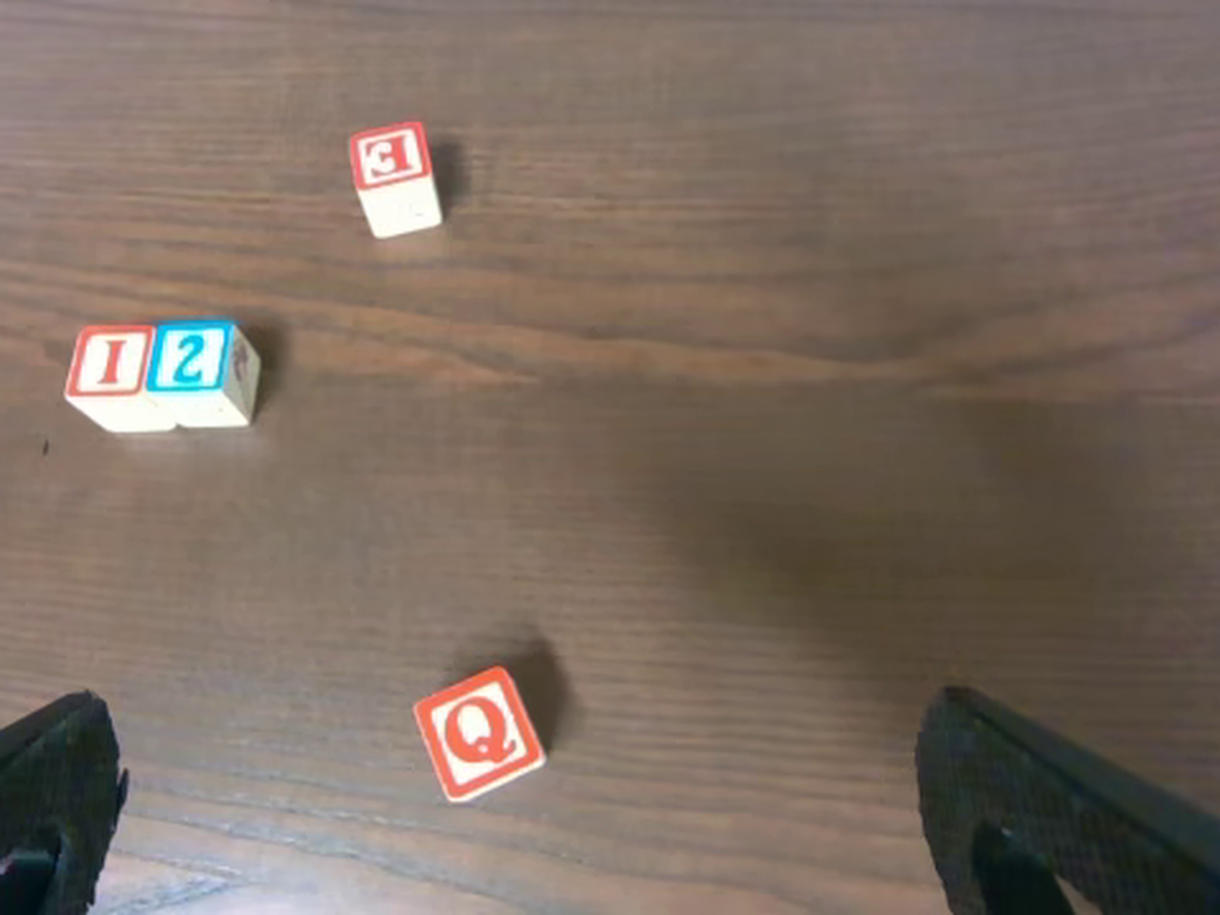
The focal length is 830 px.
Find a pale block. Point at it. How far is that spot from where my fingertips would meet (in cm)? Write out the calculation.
Where the fingertips would meet: pixel (503, 756), depth: about 9.5 cm
Pale block: pixel (110, 395), depth: about 29.7 cm
Forward = object depth - fingertip depth = 29.7 - 9.5 = 20.2 cm
Right of the fingertips: about -14.2 cm
Down from the fingertips: about -5.6 cm
Total distance = sqrt(forward^2 + right^2 + down^2) = sqrt(20.2^2 + (-14.2)^2 + (-5.6)^2) = 25.3 cm
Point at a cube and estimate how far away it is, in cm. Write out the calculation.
Position in the image: (392, 163)
Edges: (384, 127), (405, 232)
Apparent size = sqrt((405 - 384)^2 + (232 - 127)^2) = 107 px
Real size: about 4.1 cm
Depth = focal length * real size / apparent size = 830 * 4.1 / 107 = 31.8 cm
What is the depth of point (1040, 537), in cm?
27.7
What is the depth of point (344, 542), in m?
0.30
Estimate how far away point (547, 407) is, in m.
0.31
